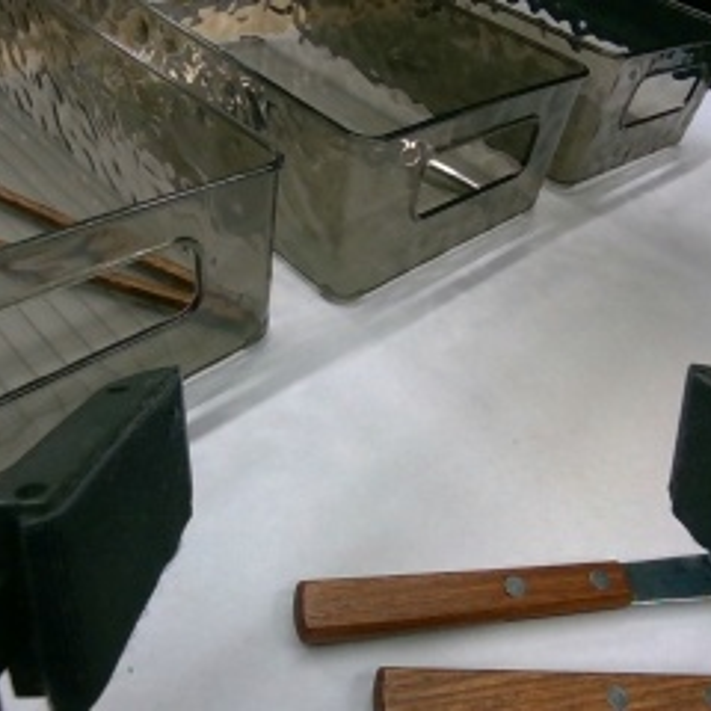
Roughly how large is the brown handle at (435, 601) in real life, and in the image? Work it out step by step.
Actual size ≈ 9.6 cm
Endpoints: (297, 614), (625, 584)
Size in pixels = √((625 − 297)² + (614 − 584)²) = 329 px
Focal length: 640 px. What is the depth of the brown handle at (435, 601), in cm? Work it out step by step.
Distance from the camera = focal length × actual size ÷ size in pixels = 640 × 9.6 ÷ 329 = 18.7 cm
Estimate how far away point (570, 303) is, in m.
0.298
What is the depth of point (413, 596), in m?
0.176
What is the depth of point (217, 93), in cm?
26.2
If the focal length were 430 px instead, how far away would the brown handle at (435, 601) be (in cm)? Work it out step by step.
Distance from the camera = focal length × actual size ÷ size in pixels = 430 × 9.6 ÷ 329 = 12.5 cm
